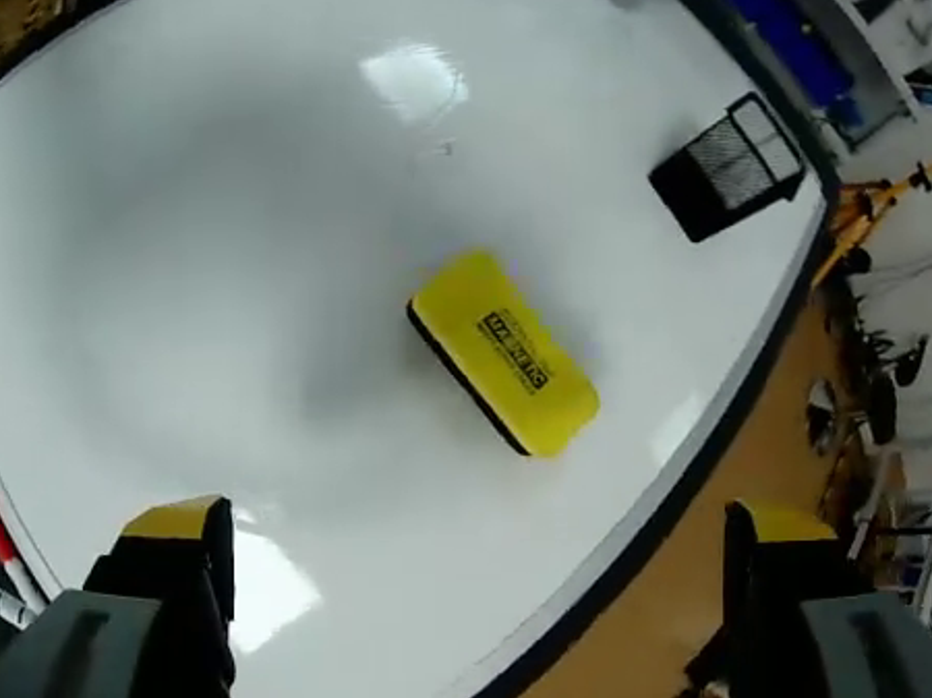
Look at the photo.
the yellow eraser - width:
5 centimetres.
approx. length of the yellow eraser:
11 centimetres.
